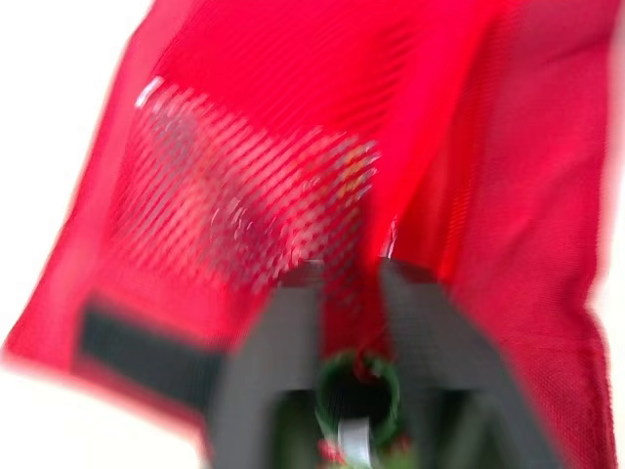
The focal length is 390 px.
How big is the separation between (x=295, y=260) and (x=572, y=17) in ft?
0.412

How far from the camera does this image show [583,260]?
4.58 inches

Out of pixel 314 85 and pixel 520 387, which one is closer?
pixel 520 387

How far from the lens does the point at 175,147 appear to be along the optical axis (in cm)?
13.2

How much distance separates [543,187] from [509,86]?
0.128 ft

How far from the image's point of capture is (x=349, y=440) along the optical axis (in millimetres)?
84

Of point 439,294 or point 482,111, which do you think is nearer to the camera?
point 439,294

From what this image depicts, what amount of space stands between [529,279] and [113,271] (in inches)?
5.32

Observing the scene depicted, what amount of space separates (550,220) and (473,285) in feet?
0.107

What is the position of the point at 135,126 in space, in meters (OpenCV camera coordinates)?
(-0.065, -0.040, 0.139)

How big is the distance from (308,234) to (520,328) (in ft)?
0.231

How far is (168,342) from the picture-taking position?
117 millimetres

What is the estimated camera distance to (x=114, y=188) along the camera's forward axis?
13.6 centimetres

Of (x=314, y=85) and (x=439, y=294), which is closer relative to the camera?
(x=439, y=294)

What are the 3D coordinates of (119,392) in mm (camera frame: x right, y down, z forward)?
(-60, 48, 117)

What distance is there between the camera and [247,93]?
0.433 feet

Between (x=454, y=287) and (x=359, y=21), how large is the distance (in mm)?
96

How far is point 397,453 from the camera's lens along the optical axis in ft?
0.266

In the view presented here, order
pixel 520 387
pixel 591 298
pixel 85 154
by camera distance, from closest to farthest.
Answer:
pixel 520 387 < pixel 591 298 < pixel 85 154

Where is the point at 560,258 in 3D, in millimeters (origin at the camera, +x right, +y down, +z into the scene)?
(76, 7, 118)

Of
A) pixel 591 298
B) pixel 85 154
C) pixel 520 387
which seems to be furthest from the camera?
pixel 85 154

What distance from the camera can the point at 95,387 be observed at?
12.0 cm

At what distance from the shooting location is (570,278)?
11.5 cm
